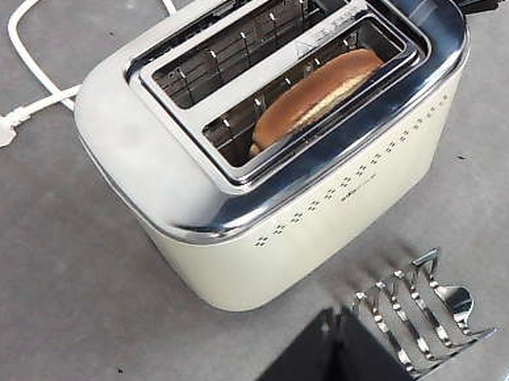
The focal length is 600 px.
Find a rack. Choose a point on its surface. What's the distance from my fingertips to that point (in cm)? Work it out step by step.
Where the fingertips would meet: pixel (339, 350), depth ≈ 12.3 cm
Rack: pixel (416, 313), depth ≈ 49.8 cm
Forward = object depth − fingertip depth = 49.8 − 12.3 = 37.5 cm
Right of the fingertips ≈ 6.7 cm
Down from the fingertips ≈ 5.9 cm
Total distance = √(forward² + right² + down²) = √(37.5² + 6.7² + 5.9²) = 38.5 cm
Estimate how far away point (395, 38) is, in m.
0.39
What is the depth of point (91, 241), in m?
0.52
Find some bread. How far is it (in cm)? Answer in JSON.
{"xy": [317, 96], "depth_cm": 35.6}
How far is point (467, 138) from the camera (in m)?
0.57
